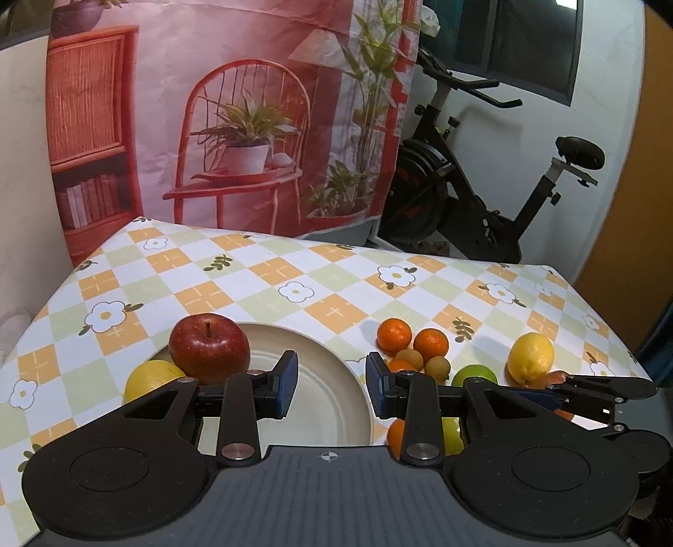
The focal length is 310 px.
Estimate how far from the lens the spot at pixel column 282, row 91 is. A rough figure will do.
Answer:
30 in.
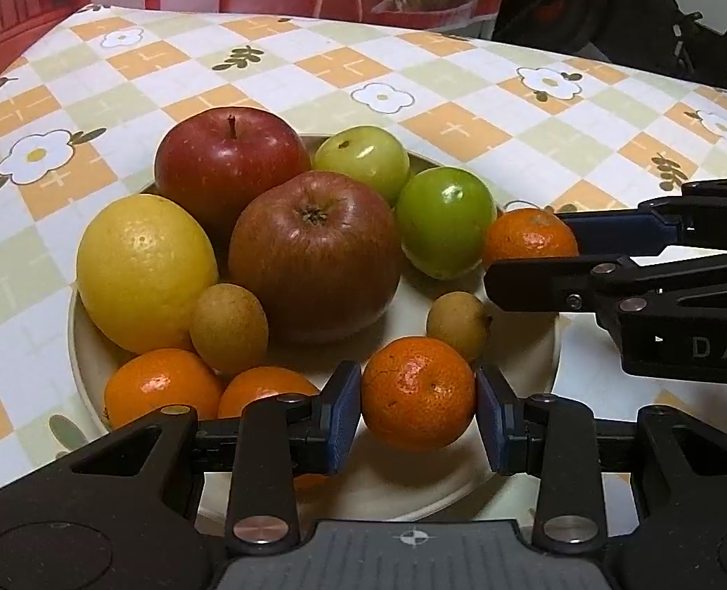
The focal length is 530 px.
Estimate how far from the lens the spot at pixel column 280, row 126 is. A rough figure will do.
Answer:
9 in.
